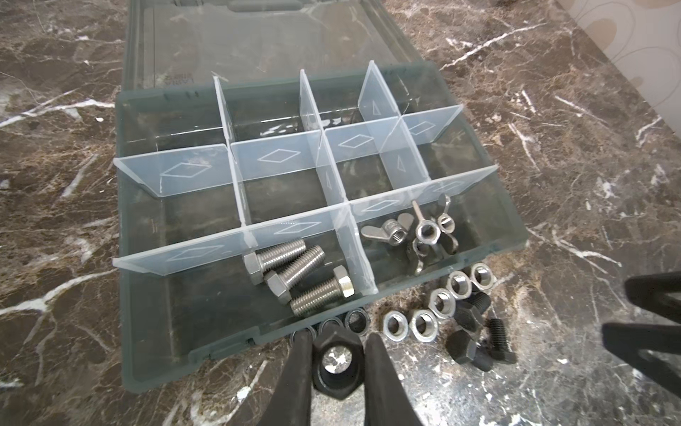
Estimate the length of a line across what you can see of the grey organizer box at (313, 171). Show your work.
True size: about 29.9 cm
Edge pixels: (120, 246), (462, 114)
Size in the image = sqrt((462 - 120)^2 + (246 - 114)^2) = 367 px
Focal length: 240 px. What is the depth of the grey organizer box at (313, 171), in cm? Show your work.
Depth = focal length * true size / size in the image = 240 * 29.9 / 367 = 19.6 cm
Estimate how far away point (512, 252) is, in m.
0.251
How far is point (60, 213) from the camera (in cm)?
19.5
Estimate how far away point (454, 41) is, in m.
0.362
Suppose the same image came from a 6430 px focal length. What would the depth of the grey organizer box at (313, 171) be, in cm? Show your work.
Depth = focal length * true size / size in the image = 6430 * 29.9 / 367 = 523.9 cm
